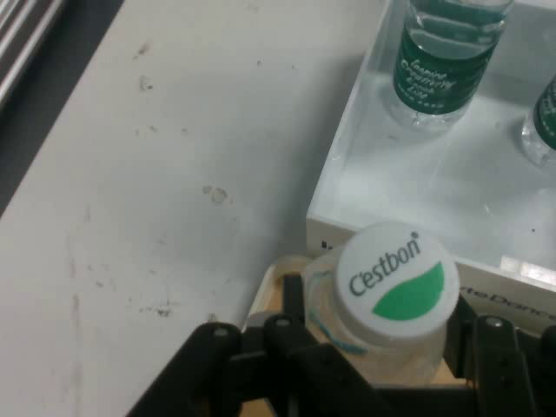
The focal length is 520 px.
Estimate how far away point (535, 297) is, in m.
0.303
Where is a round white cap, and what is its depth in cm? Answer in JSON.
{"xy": [396, 280], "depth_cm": 14.5}
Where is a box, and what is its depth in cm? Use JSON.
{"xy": [466, 186], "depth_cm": 39.4}
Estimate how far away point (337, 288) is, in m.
0.145
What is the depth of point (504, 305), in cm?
32.9
